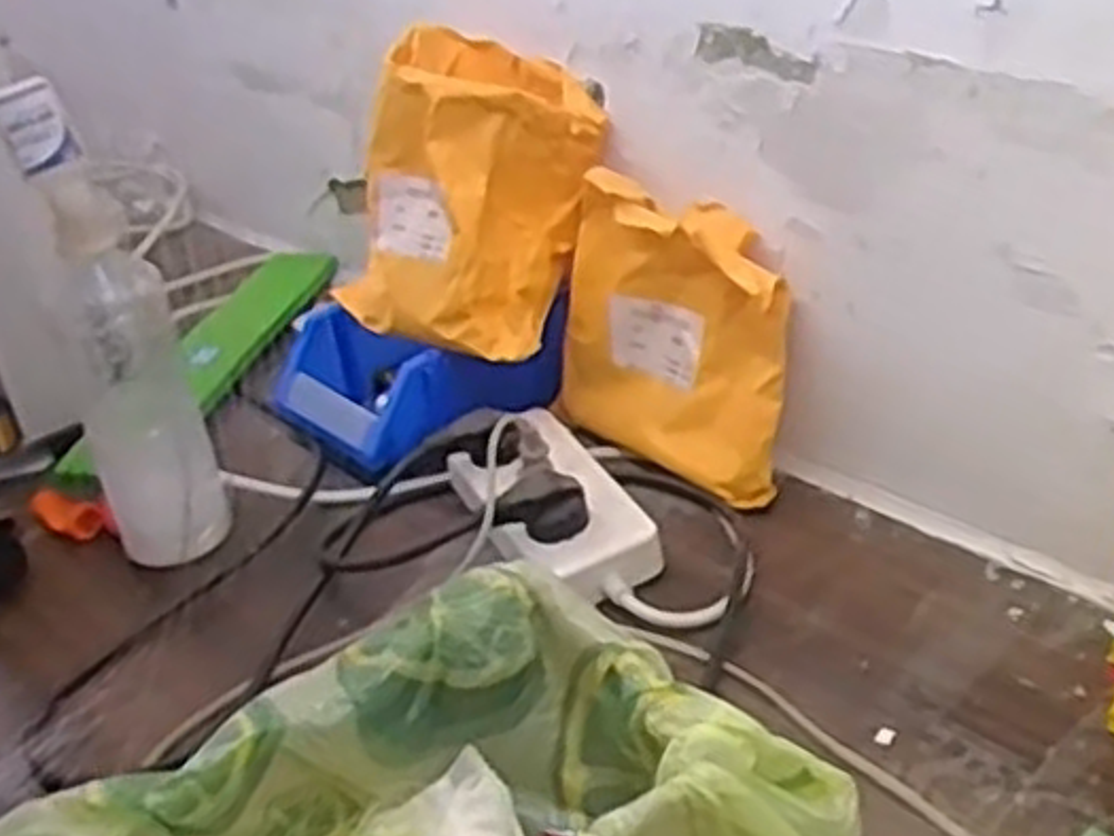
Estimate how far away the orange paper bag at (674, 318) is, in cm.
77.4
